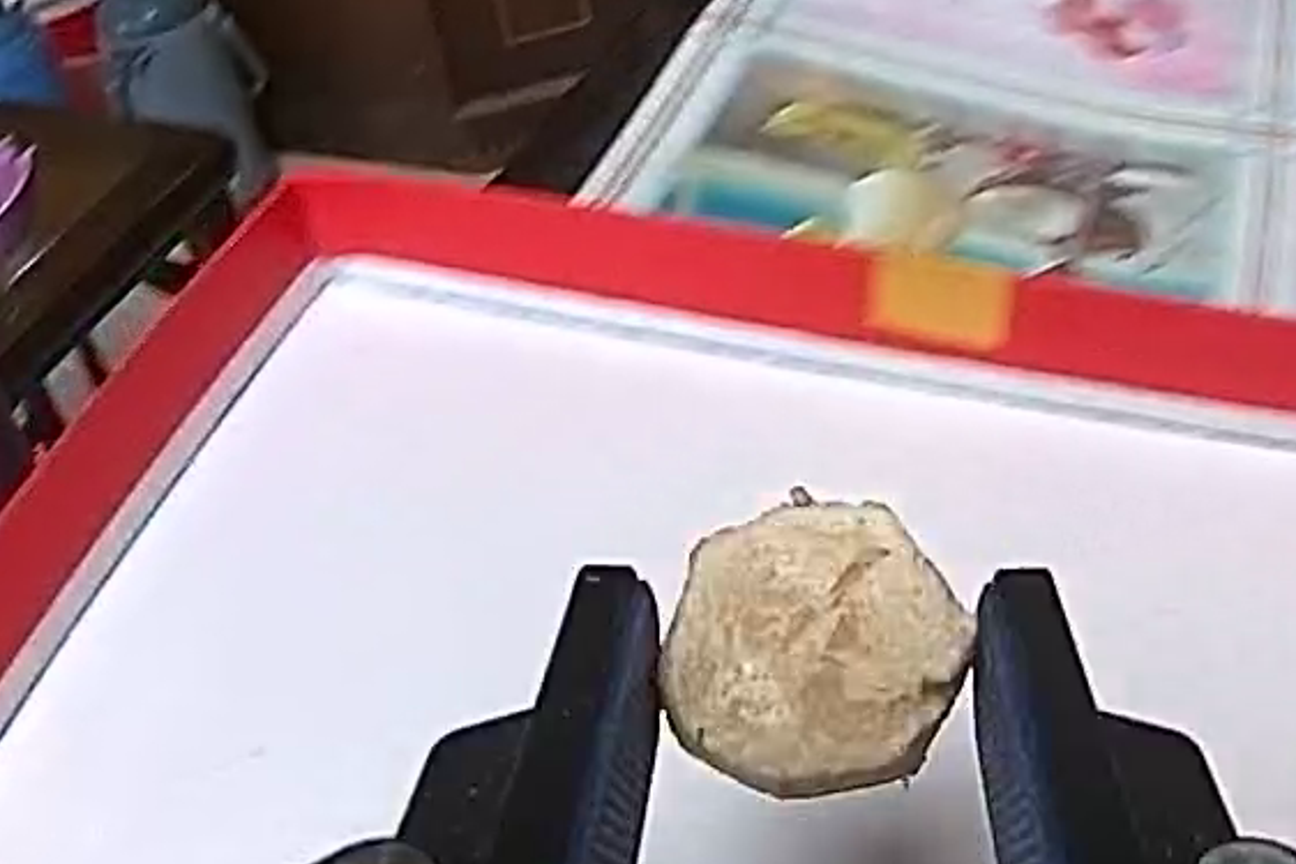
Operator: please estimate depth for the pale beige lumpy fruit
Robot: 108 mm
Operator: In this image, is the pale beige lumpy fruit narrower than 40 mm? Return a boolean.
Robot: true
